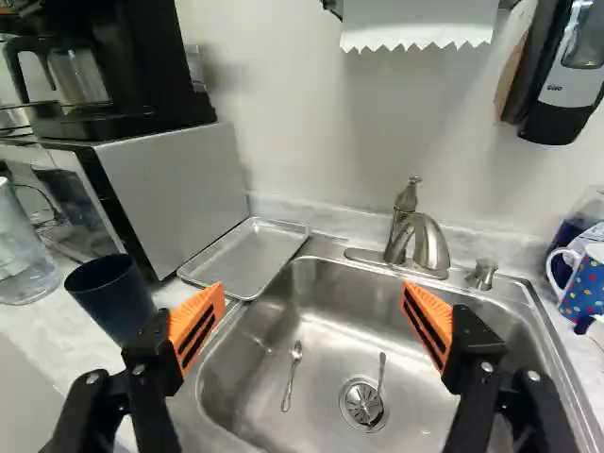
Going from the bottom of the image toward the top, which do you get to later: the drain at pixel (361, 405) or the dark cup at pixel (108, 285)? The dark cup.
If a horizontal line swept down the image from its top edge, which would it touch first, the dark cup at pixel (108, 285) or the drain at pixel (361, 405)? The dark cup.
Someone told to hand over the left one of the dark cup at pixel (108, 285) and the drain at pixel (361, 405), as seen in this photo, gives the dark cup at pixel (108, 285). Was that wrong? No.
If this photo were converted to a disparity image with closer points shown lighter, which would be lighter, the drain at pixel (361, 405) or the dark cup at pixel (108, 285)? The dark cup.
